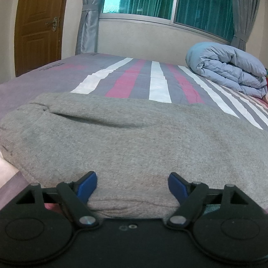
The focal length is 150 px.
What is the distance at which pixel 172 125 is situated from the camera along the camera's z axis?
0.22 metres

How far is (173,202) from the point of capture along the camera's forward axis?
0.12 meters

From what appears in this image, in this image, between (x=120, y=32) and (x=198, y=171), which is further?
(x=120, y=32)

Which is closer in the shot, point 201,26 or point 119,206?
point 119,206

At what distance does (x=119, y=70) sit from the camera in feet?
2.01

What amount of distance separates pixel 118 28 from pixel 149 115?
162.5 centimetres

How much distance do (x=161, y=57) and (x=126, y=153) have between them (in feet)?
5.43

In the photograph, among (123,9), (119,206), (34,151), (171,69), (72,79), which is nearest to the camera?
(119,206)

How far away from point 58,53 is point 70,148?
1.88m

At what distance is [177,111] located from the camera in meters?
0.28

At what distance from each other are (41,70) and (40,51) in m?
1.47

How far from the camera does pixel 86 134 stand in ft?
0.58

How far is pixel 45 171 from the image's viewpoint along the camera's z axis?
0.406 ft

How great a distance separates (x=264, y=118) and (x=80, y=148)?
586 mm

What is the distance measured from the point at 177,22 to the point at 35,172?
1882 mm

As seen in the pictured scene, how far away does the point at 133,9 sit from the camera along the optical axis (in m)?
1.31

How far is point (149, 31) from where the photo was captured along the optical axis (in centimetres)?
139.9

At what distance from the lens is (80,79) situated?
0.45m

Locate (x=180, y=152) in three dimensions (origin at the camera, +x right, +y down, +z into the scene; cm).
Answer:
(5.5, 2.2, 17.7)

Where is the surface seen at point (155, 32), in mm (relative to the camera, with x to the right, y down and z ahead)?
(227, -1112, 1400)

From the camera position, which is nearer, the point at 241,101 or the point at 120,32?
the point at 241,101

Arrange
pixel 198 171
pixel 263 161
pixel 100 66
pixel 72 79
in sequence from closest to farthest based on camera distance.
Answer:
1. pixel 198 171
2. pixel 263 161
3. pixel 72 79
4. pixel 100 66

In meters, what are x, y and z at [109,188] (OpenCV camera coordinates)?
(-0.021, 0.048, 0.127)
